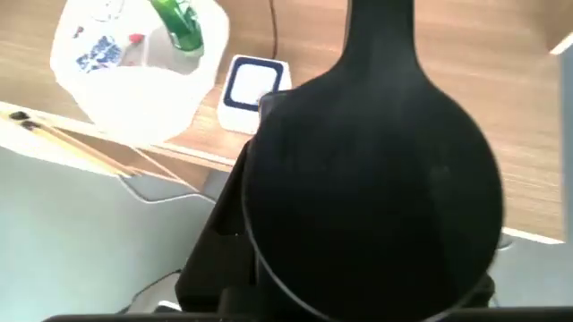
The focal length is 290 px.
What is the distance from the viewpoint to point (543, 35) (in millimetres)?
514

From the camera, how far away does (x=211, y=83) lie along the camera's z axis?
0.445 m

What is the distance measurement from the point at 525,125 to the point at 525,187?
0.103 m

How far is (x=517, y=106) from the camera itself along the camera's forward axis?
483 millimetres

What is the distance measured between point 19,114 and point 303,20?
592mm

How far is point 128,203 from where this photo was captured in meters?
1.221

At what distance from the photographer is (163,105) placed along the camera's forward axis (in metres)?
0.399

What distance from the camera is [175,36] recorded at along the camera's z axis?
49.3cm

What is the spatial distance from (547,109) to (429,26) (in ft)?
0.783

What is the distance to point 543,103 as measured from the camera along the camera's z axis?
0.482 m

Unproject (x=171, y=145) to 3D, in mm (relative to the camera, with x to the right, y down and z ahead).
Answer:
(-200, -26, 509)

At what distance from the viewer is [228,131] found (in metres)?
0.509

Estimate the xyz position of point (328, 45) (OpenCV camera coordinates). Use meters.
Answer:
(0.076, -0.214, 0.546)

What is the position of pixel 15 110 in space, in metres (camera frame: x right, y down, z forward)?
(-0.535, -0.099, 0.575)

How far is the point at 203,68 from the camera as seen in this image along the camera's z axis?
0.438 metres

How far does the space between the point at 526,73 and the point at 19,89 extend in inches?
37.57

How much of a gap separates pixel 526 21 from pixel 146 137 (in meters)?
0.678

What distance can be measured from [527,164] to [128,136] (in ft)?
2.051
